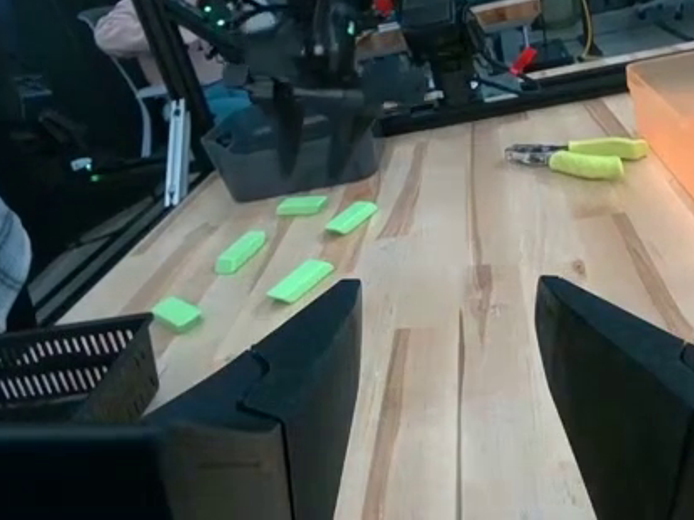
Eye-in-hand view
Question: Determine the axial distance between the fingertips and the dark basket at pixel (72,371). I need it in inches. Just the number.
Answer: 8.3

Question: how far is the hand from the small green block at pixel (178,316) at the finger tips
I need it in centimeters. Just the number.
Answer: 37.6

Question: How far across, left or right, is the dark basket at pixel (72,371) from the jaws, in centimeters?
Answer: 23.8 to the left

